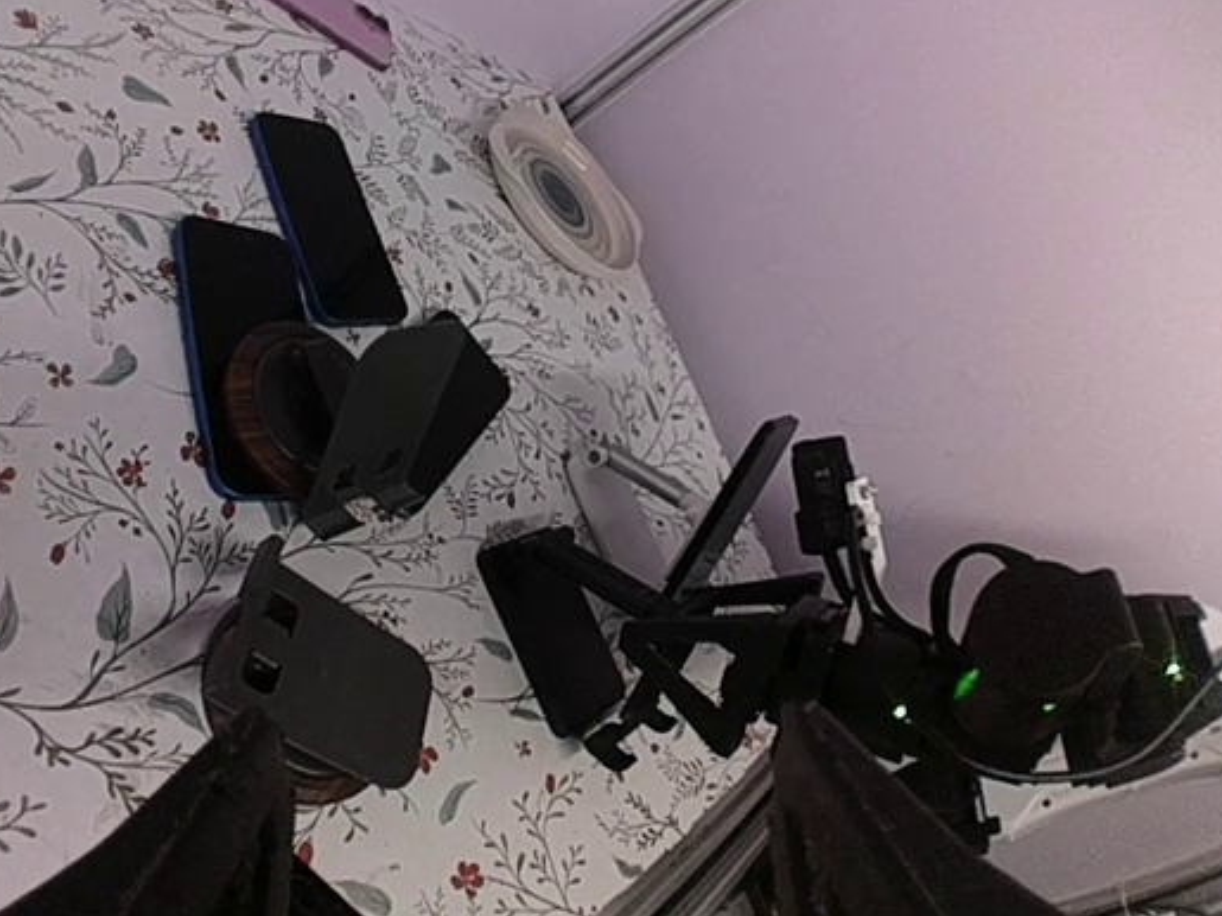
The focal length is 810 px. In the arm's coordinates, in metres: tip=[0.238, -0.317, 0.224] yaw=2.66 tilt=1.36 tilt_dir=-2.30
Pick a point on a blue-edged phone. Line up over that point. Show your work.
Blue-edged phone: at (238, 283)
Where the gripper would land: (34, 827)
Offset right in the image ~ 0.007 m
Offset up in the image ~ 0.261 m
Image right, in the arm's axes = (cos(yaw), sin(yaw)) = (cos(2.66), sin(2.66)) = (-0.886, 0.463)
Image up, in the arm's axes = (-sin(yaw), cos(yaw)) = (-0.463, -0.886)
Move = offset right * image right + offset up * image up = 0.007 * (-0.886, 0.463) + 0.261 * (-0.463, -0.886) = (-0.127, -0.228) m
New position = tip + move = (0.238, -0.317) + (-0.127, -0.228) = (0.111, -0.545) m
Length of the move = sqrt((-0.127)**2 + (-0.228)**2) = 0.261 m
Lined up before the move (within 0.02 m)? 0.261 >= 0.02, so no
